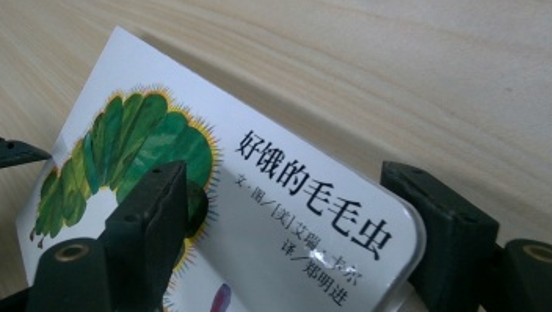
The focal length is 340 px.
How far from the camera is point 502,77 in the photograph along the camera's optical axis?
0.11 meters

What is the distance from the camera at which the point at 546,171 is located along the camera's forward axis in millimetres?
104

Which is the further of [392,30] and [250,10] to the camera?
[250,10]

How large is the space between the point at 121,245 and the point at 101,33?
0.619ft

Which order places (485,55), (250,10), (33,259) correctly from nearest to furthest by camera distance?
1. (485,55)
2. (250,10)
3. (33,259)

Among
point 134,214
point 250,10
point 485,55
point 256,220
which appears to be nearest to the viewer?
point 134,214

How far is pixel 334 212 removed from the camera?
3.27 inches

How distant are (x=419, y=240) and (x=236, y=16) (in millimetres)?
134

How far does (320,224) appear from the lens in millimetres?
84

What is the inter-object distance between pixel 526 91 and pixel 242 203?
0.305 feet

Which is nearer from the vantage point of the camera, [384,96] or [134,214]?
[134,214]

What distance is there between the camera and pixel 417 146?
0.392 feet

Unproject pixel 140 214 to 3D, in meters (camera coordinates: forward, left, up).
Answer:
(0.073, 0.030, -0.013)

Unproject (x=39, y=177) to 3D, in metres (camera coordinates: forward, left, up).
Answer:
(0.199, 0.145, -0.013)

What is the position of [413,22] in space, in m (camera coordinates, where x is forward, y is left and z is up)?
(0.128, -0.049, 0.048)

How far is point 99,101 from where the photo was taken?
18.1 cm

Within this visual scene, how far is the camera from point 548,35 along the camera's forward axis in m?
0.11

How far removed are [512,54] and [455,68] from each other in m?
0.02

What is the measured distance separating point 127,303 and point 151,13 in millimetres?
171

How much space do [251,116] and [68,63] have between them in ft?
0.60

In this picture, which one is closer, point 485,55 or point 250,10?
point 485,55

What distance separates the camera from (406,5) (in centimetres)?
13.0

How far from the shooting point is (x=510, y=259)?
0.07 meters
